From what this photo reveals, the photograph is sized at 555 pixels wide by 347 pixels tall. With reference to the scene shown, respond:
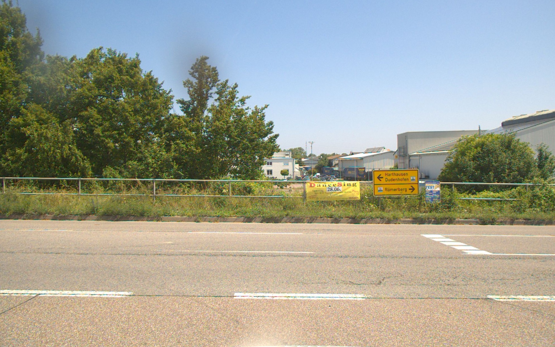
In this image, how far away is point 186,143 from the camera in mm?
20856

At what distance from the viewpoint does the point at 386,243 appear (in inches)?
419

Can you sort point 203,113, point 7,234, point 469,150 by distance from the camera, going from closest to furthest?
point 7,234
point 203,113
point 469,150

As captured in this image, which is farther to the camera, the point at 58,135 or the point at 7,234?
the point at 58,135

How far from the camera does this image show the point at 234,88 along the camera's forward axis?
2470 cm

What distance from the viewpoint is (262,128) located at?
2317 cm

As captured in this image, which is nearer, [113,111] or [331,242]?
[331,242]

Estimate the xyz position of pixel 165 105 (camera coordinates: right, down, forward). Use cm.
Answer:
(-547, -317, 2343)

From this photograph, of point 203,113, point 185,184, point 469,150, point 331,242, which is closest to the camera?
point 331,242

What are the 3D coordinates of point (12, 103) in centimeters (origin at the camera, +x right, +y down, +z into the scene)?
(-1184, -300, 2150)

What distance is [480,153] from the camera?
1227 inches

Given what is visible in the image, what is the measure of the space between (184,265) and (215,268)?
56 cm

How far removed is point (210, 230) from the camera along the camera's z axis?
1296cm

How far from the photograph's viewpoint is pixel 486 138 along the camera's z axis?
31567 millimetres

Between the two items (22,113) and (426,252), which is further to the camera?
(22,113)

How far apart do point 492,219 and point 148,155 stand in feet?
45.0

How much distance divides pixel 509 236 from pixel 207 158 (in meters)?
13.2

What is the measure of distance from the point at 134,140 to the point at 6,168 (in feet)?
17.6

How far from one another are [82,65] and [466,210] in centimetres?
1861

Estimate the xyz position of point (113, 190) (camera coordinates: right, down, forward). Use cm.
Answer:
(-731, 72, 2144)

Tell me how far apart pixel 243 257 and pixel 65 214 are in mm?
9953

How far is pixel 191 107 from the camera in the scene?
22.2m

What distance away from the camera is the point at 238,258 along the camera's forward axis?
27.9ft
